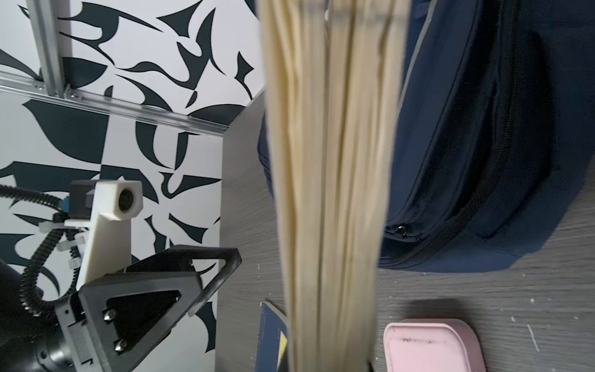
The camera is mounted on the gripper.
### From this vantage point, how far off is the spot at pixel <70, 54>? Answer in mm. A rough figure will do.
680 mm

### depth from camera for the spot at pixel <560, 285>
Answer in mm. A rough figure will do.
203 mm

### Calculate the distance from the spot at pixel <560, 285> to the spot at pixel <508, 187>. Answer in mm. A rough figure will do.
85 mm

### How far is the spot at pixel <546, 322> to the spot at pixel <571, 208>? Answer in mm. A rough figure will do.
82 mm

